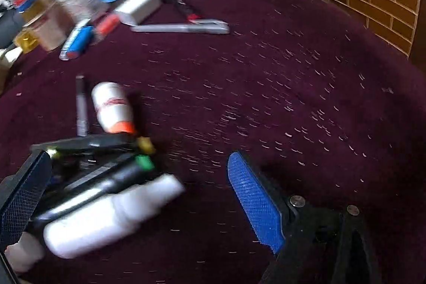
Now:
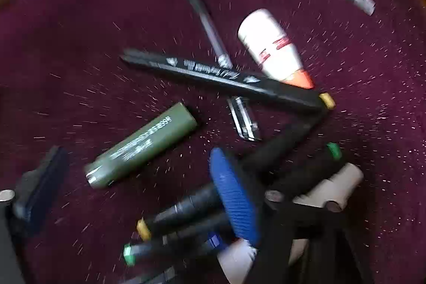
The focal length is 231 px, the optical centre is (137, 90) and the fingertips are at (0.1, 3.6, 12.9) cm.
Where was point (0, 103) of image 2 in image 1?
out of view
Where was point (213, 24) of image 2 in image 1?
[85, 100]
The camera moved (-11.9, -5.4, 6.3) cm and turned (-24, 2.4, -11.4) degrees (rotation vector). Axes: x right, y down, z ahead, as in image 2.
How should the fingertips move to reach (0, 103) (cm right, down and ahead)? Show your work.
Same point in image 1: out of view, so can't triangulate
Depth: about 22.9 cm
Right of the camera: about -15.4 cm
Down from the camera: about 1.6 cm
From the fingertips = (right, down, depth) - fingertips = (-15.4, 1.6, 22.9) - (0.1, 3.6, 12.9) = (-15.5, -2.0, 10.0) cm
Between the fingers? no
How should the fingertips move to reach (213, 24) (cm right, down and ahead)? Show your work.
Same point in image 1: (85, 100)
Lens distortion: small
Corrected for the turn = (85, 100) rotated by (24, -2.4, 11.4) degrees = (79, -14)
Parallax in x = 79 - 213 = -134 px
Pixels from centre = 79 - 137 = -58 px
Depth = (focal length * move right - pixels from centre * move ahead) / parallax = (231 * (-11.9) - (-58) * 6.3) / (-134) = (-2748.9 - (-365.4)) / (-134) = -2383.5 / (-134) = 17.8 cm
Right of the camera: about 6.3 cm
Down from the camera: about -5.4 cm
From the fingertips = (right, down, depth) - fingertips = (6.3, -5.4, 17.8) - (0.1, 3.6, 12.9) = (6.2, -9.0, 4.9) cm
Between the fingers? no
